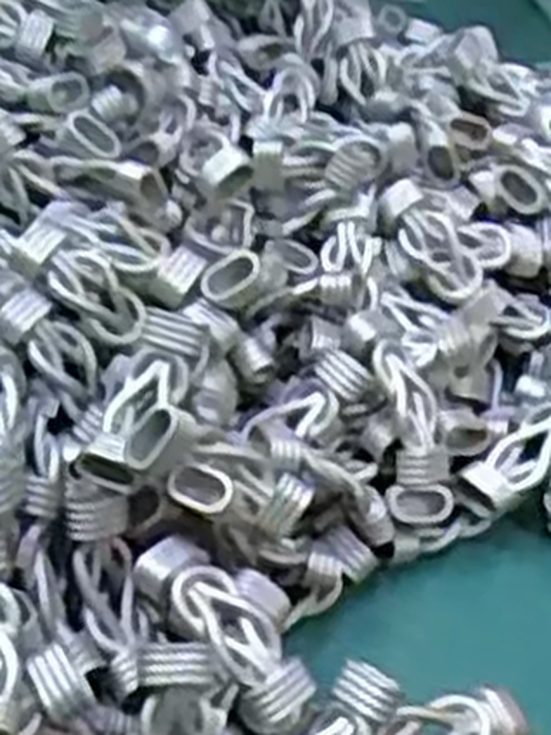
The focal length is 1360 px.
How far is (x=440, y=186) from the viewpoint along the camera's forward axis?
0.39m

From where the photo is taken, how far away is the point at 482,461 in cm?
34.7

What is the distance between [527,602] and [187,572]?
0.09 m

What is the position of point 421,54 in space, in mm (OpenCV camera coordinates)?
(49, -104, 450)

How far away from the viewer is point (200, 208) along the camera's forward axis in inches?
14.09

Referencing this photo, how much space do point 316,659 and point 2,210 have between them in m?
0.14

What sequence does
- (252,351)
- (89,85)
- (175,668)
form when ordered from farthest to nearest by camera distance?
(89,85)
(252,351)
(175,668)

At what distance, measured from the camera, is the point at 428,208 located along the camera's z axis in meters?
0.38

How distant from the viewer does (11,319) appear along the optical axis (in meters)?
0.32

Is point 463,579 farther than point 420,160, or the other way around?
point 420,160

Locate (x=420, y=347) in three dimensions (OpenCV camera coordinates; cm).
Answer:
(3.8, -0.5, 35.1)

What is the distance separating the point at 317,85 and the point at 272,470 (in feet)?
0.52

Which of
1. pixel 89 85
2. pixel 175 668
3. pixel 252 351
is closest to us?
pixel 175 668

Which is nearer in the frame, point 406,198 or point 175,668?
point 175,668

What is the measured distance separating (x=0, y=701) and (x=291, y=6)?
271 millimetres

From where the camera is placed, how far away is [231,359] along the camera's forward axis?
33.5cm

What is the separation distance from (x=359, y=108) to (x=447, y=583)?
162 millimetres

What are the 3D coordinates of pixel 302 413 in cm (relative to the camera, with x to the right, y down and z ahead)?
(0.7, 1.1, 33.9)

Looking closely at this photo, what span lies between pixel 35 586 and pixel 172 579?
29 millimetres

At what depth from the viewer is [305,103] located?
1.363 feet

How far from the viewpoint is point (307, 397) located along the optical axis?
338 millimetres

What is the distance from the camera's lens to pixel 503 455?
1.143 feet

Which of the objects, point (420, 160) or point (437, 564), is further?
point (420, 160)
